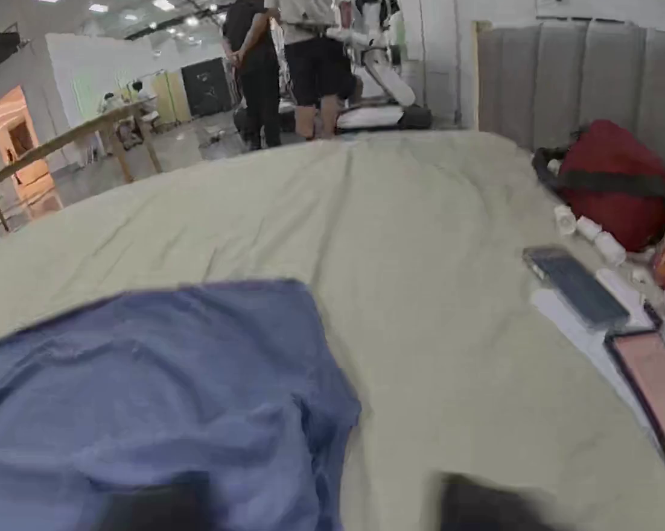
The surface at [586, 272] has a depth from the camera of thirty-five centimetres.
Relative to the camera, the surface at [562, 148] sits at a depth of fifty-eight centimetres.
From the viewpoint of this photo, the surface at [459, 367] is twenty-six centimetres away.
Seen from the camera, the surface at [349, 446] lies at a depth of twenty-one centimetres.
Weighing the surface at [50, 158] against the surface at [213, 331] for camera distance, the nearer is the surface at [213, 331].
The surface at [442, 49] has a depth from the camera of two hundred ninety-five centimetres.
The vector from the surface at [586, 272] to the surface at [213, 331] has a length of forty-three centimetres.
